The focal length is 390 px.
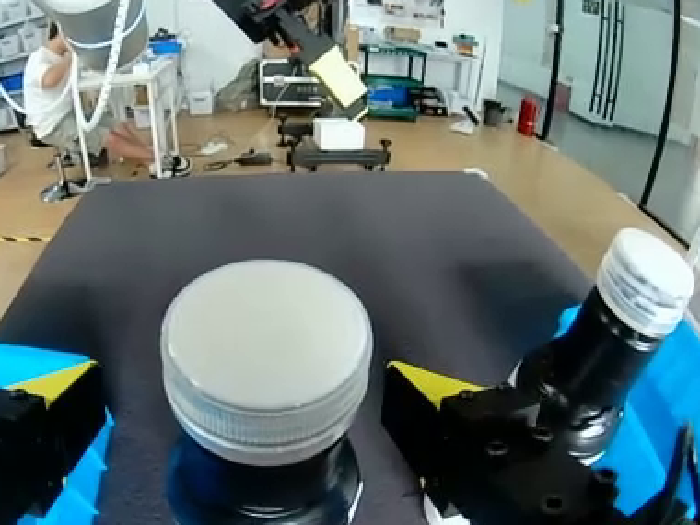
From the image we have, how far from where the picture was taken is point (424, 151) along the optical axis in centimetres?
301.3

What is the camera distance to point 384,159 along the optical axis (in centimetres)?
244.2

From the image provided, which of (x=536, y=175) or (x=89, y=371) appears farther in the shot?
(x=536, y=175)

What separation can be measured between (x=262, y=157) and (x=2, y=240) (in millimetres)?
1777

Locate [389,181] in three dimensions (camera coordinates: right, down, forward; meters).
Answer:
(0.066, -0.128, 0.618)

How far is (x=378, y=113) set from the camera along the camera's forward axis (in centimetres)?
364.2

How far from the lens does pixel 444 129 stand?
11.763ft

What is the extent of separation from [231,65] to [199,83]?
38.5 centimetres

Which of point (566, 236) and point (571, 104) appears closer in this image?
point (566, 236)

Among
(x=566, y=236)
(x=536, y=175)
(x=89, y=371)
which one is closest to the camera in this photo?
(x=89, y=371)

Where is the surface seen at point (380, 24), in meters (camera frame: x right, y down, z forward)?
(0.460, -2.553, 3.698)

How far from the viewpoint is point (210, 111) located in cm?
345.5

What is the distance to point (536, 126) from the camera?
391.6 centimetres

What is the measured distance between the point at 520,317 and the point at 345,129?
2.167 metres

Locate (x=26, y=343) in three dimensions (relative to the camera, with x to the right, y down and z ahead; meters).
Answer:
(-0.277, 0.080, 0.251)

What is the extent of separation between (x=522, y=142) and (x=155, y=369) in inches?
158.62

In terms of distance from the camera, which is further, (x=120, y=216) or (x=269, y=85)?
(x=269, y=85)

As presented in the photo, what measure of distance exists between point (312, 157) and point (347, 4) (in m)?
0.990

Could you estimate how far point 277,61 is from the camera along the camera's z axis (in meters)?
3.084

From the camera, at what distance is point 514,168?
2946 millimetres

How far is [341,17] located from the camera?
1.995 m

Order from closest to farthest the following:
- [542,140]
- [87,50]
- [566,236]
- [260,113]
1. [87,50]
2. [566,236]
3. [260,113]
4. [542,140]

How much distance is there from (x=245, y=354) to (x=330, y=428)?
0.066 feet
